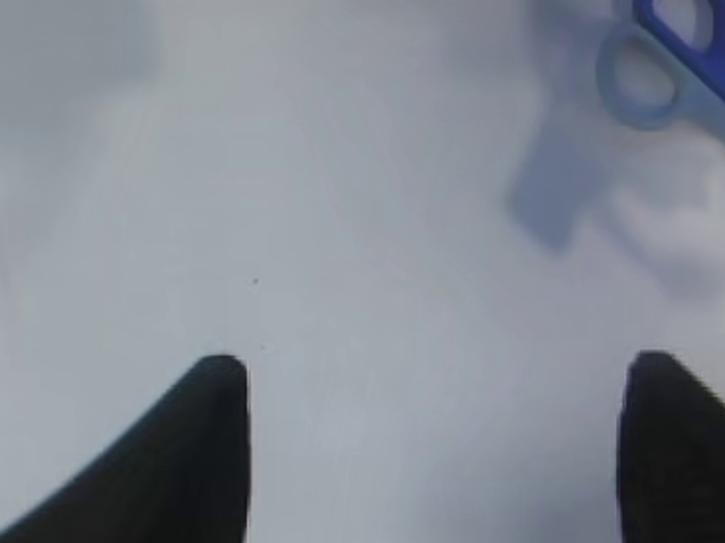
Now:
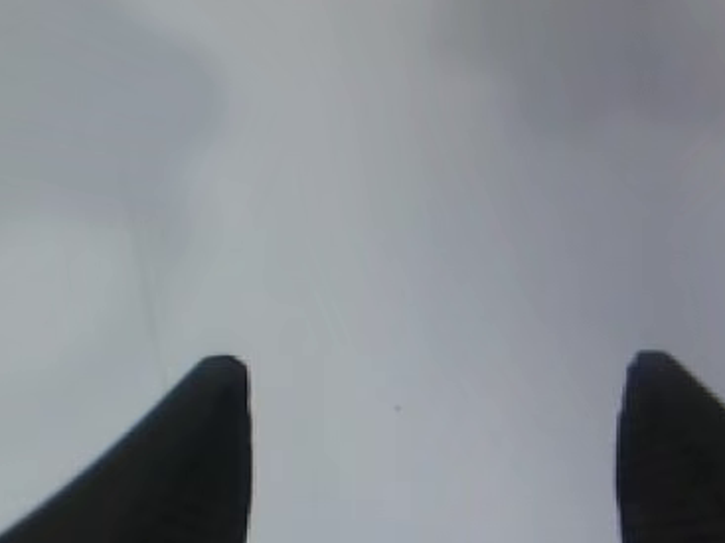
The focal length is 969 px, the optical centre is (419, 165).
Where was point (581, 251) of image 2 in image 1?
[450, 121]
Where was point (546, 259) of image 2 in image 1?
[414, 128]
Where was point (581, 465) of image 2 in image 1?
[444, 333]
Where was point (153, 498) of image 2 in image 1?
on the gripper
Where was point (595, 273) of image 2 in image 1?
[464, 143]
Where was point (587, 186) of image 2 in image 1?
[459, 54]
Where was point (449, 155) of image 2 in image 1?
[315, 15]
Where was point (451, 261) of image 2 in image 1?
[316, 127]
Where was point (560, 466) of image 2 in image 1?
[422, 335]
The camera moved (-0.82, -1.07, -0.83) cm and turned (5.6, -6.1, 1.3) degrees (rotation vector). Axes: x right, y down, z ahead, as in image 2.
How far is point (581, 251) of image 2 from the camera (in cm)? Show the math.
In image 1: (450, 121)
Lens distortion: small
Corrected for the turn = (450, 121) rotated by (-5.6, 6.1, -1.3) degrees = (554, 214)
Shift in y = 214 - 251 = -37 px
Pixels from centre = 214 - 165 = 49 px
Depth = (focal length × move down - pixels from centre × move ahead) / shift = (969 × (-1.07) - 49 × (-0.83)) / (-37) = (-1036.83 - (-40.67)) / (-37) = -996.16 / (-37) = 26.9 cm
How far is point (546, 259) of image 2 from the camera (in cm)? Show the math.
In image 1: (414, 128)
Lens distortion: small
Corrected for the turn = (414, 128) rotated by (-5.6, 6.1, -1.3) degrees = (518, 222)
Shift in y = 222 - 259 = -37 px
Pixels from centre = 222 - 165 = 57 px
Depth = (focal length × move down - pixels from centre × move ahead) / shift = (969 × (-1.07) - 57 × (-0.83)) / (-37) = (-1036.83 - (-47.31)) / (-37) = -989.52 / (-37) = 26.7 cm
